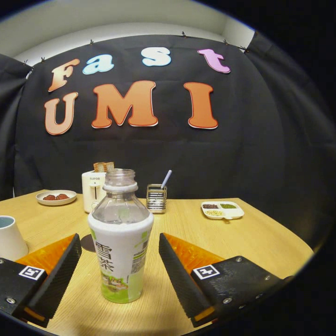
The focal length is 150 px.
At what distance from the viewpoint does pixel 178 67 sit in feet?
2.343

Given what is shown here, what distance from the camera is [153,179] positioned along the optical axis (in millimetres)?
738

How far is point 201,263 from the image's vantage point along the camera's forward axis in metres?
0.091

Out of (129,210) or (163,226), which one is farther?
(163,226)

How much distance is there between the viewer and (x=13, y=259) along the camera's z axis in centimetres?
12.5

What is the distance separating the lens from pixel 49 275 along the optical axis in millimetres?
49

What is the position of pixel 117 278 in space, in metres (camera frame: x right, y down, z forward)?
(-0.044, 0.141, 0.122)

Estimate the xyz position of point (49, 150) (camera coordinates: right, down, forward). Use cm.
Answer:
(-74.8, -14.8, 76.8)

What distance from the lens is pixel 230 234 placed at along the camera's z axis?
367 mm

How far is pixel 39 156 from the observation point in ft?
2.540

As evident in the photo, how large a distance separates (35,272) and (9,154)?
1.356m

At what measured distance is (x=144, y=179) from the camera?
0.738 meters

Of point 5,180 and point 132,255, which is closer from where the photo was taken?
point 132,255

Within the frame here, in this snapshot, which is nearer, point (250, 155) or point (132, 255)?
point (132, 255)

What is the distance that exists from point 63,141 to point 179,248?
0.940m

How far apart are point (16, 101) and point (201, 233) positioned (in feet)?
5.607

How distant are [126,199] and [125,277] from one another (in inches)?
4.28
